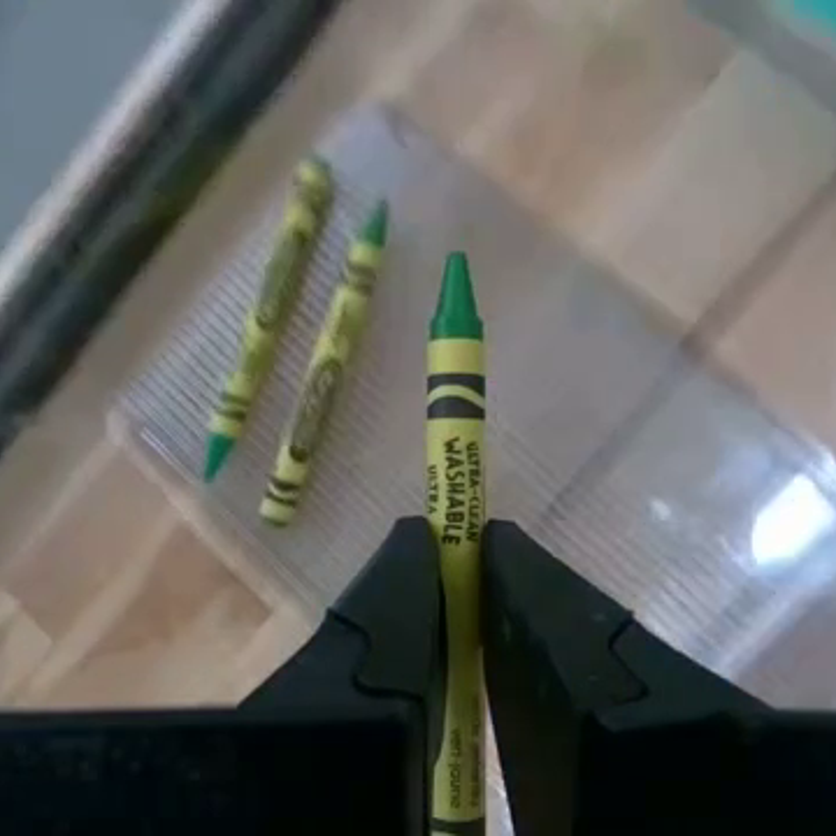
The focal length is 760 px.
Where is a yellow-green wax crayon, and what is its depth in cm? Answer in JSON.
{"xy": [335, 344], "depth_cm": 20.6}
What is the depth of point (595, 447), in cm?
19.7
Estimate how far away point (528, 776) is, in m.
0.073
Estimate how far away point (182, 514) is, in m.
0.220
